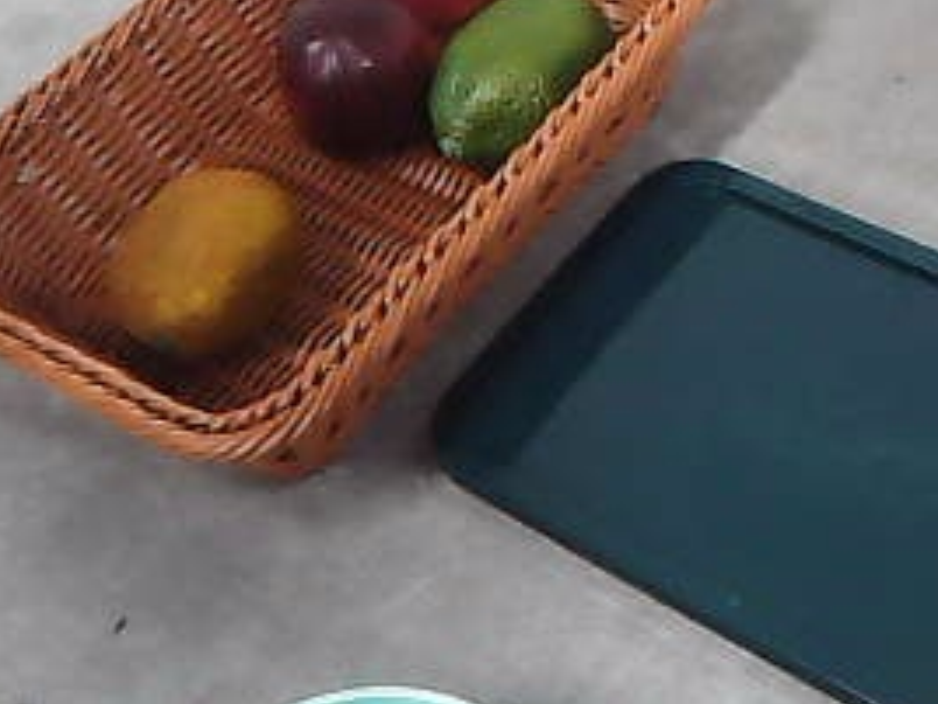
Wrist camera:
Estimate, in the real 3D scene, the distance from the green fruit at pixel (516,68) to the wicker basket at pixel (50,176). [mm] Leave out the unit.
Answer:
177
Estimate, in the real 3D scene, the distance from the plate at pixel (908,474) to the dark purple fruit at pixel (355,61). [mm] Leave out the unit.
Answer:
245
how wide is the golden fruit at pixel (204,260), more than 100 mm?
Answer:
no
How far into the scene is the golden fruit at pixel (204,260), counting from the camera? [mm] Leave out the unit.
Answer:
529
